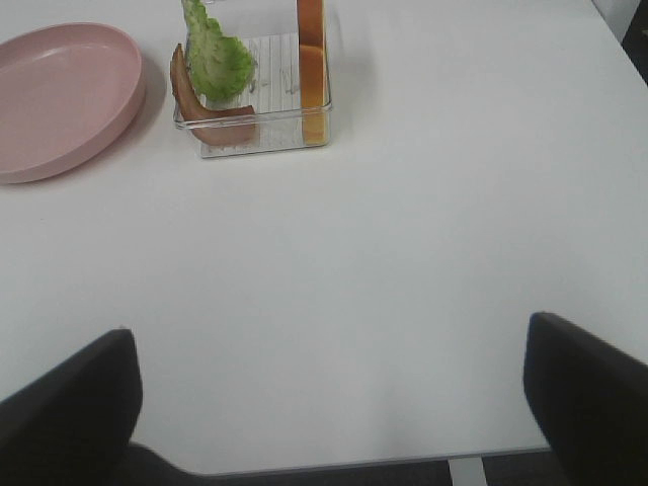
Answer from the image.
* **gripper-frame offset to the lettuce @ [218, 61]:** Left by 92 mm, then up by 45 mm, then forward by 408 mm
